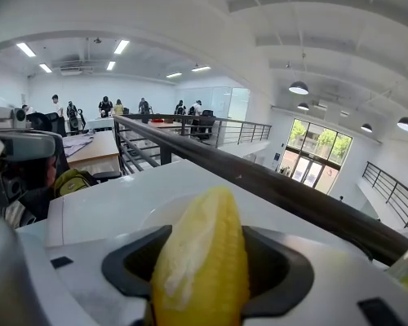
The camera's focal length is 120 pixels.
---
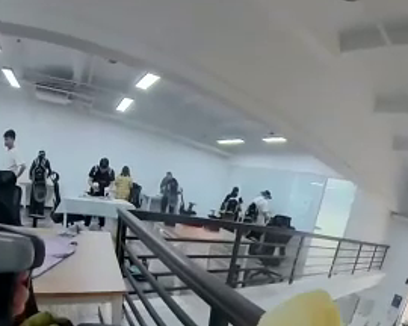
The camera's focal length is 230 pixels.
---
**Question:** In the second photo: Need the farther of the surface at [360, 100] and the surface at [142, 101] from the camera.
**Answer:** The surface at [142, 101].

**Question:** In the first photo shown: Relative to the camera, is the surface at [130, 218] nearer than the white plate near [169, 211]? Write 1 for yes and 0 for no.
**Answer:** 1

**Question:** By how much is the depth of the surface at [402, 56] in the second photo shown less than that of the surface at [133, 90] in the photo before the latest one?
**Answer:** 7.3 feet.

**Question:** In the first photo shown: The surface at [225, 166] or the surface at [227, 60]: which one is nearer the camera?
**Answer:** The surface at [225, 166].

